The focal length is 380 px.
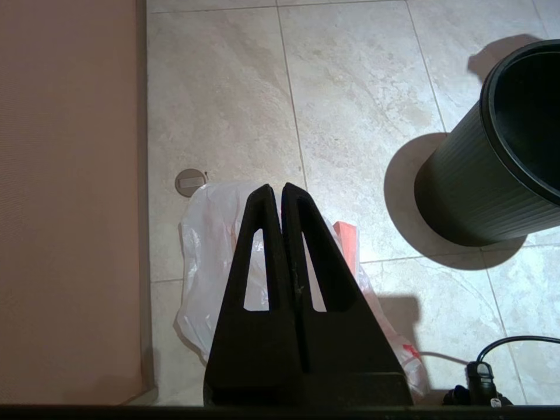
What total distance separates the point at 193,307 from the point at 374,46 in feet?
2.385

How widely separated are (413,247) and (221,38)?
0.623 metres

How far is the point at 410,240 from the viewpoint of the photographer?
2.428 ft

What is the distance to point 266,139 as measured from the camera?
2.586 ft

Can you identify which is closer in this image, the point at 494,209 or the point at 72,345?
the point at 72,345

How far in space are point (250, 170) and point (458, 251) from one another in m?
0.421

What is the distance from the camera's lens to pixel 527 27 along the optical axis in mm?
1009

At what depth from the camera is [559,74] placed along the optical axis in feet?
1.988

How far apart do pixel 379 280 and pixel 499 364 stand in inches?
9.47

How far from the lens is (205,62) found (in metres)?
0.846

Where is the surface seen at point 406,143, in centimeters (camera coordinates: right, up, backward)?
(26.2, 14.0, -82.5)

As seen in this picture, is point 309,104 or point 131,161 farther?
point 309,104

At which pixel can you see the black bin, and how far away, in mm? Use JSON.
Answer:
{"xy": [477, 181], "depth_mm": 560}

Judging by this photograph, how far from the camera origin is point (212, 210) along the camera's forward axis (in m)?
0.646

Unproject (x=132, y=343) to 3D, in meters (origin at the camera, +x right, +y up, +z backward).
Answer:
(-0.213, -0.192, -0.527)

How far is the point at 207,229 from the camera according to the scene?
0.633 m

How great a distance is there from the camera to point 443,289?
28.04 inches

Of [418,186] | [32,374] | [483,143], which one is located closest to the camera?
[32,374]

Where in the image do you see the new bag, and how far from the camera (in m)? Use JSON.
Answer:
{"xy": [214, 257], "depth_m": 0.624}
